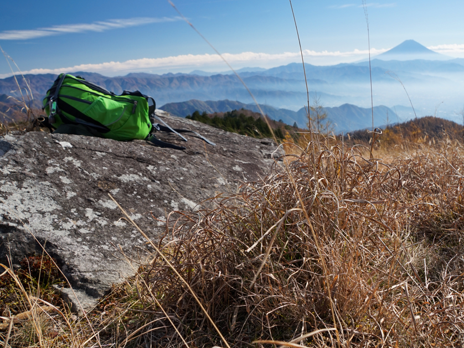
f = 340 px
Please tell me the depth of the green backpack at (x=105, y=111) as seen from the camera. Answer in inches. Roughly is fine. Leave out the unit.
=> 37
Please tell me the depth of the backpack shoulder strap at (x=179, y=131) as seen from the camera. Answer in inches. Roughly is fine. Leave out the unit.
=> 46
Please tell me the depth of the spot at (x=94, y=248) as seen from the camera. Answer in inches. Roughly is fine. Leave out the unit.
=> 24
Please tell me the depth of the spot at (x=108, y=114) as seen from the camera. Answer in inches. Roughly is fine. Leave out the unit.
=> 37
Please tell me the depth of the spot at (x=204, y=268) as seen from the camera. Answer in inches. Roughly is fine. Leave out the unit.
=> 20
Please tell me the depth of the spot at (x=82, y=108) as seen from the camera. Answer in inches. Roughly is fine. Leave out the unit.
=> 36
